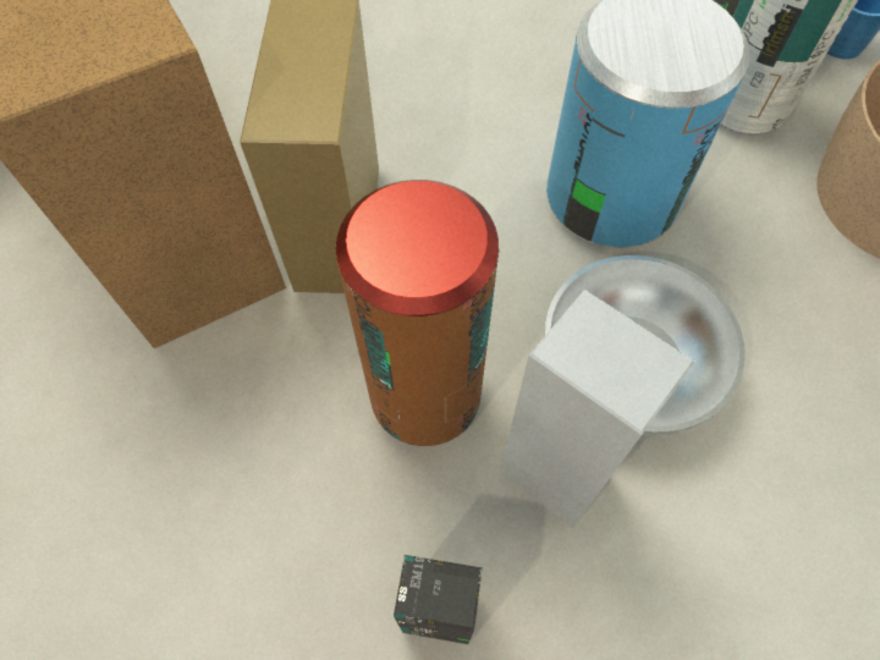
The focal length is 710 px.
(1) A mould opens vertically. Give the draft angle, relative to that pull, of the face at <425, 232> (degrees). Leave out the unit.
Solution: 90
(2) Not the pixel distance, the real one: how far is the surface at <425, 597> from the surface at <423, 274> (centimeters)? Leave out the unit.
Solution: 11.0
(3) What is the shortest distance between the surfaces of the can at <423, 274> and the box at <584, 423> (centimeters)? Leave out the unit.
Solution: 2.4
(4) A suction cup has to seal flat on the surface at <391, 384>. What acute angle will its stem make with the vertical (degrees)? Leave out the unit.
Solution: 90
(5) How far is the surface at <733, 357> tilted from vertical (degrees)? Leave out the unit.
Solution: 11
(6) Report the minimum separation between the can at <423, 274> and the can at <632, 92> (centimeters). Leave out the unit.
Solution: 9.6
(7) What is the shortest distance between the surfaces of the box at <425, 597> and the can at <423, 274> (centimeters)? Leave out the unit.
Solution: 6.0
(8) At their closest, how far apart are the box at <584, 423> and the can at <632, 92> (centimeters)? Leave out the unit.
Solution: 10.7
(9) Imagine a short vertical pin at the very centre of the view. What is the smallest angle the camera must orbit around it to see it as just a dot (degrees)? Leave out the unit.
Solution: 28
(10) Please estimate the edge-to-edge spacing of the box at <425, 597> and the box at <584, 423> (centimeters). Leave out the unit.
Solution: 4.9
